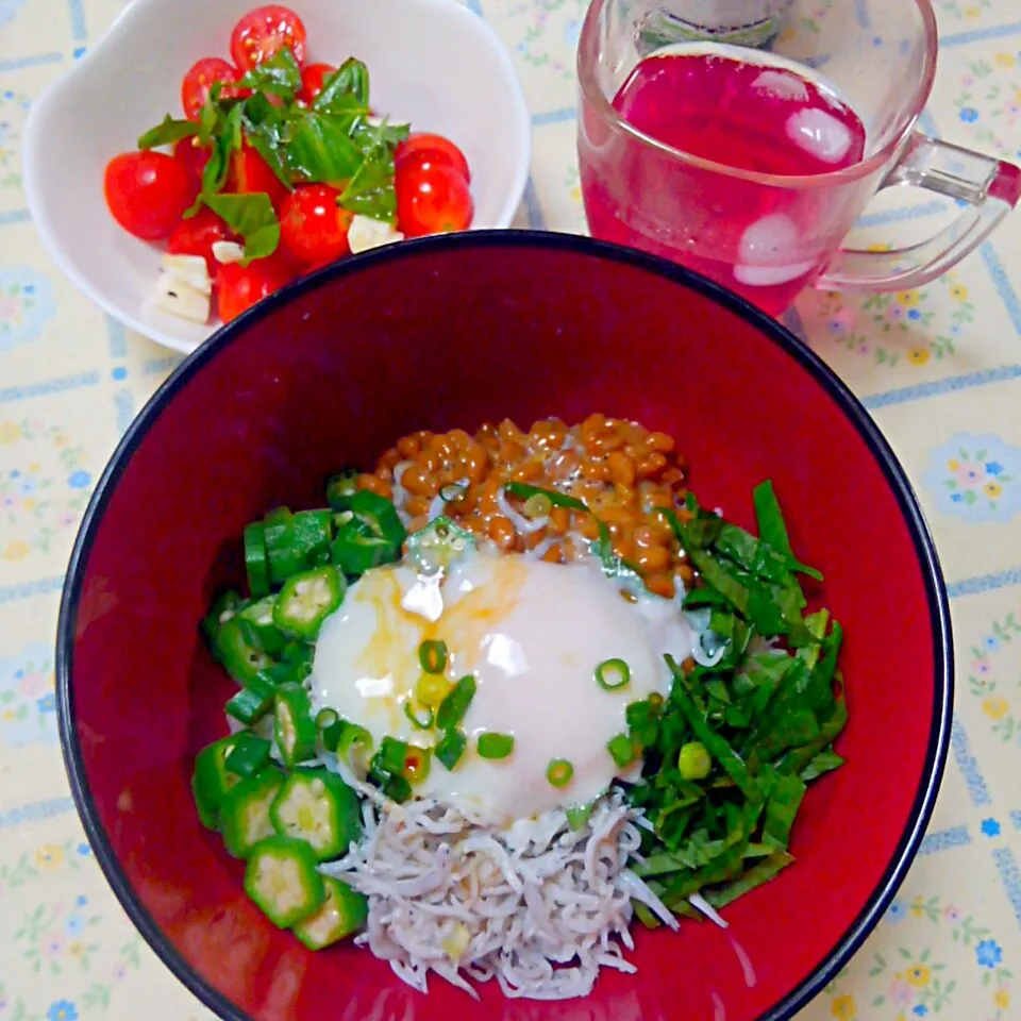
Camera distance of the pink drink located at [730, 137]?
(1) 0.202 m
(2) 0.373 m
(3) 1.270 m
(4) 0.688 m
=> (2)
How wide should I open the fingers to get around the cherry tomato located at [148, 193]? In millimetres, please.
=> 23 mm
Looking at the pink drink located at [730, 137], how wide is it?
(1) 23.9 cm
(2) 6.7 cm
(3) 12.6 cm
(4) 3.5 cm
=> (2)
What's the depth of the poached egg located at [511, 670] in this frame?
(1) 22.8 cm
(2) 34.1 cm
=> (2)
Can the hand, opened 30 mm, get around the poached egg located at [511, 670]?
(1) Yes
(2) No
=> (2)
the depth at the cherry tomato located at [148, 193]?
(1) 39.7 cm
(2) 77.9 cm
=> (1)
